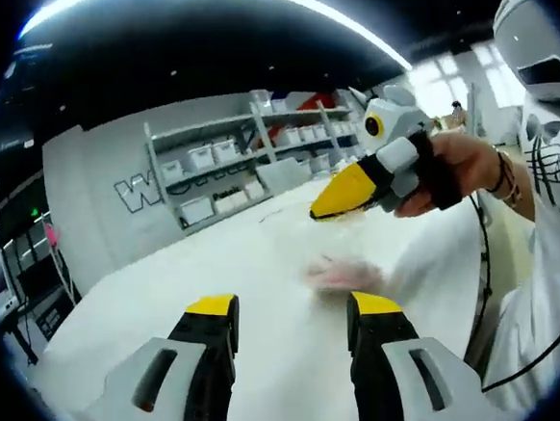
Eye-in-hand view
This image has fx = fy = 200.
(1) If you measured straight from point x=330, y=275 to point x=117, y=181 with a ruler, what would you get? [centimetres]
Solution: 299.8 centimetres
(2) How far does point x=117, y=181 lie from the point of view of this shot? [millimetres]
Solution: 2093 millimetres
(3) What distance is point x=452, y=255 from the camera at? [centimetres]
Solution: 14.4 centimetres
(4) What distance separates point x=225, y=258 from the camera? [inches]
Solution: 17.3 inches
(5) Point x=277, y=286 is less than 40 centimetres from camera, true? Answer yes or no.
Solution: yes
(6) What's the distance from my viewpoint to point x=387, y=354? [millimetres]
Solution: 49 millimetres
